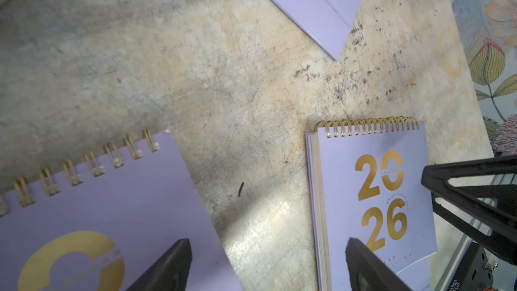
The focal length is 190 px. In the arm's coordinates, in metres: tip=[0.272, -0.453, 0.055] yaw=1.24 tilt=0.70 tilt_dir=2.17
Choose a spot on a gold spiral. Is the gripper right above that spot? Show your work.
Gold spiral: at (393, 124)
Where the gripper would land: (242, 225)
Gap right in the image ≈ 0.150 m
Gap up in the image ≈ 0.075 m
Image right, in the arm's axes = (cos(yaw), sin(yaw)) = (cos(1.24), sin(1.24)) = (0.325, 0.946)
Image up, in the arm's axes = (-sin(yaw), cos(yaw)) = (-0.946, 0.325)
Move = gap right × image right + gap up × image up = 0.150 × (0.325, 0.946) + 0.075 × (-0.946, 0.325) = (-0.022, 0.166) m
Target = tip + move = (0.272, -0.453) + (-0.022, 0.166) = (0.250, -0.287) m
Distance to move = √((-0.022)² + 0.166²) = 0.167 m
Lined up (within 0.02 m)? 0.167 ≥ 0.02, so no
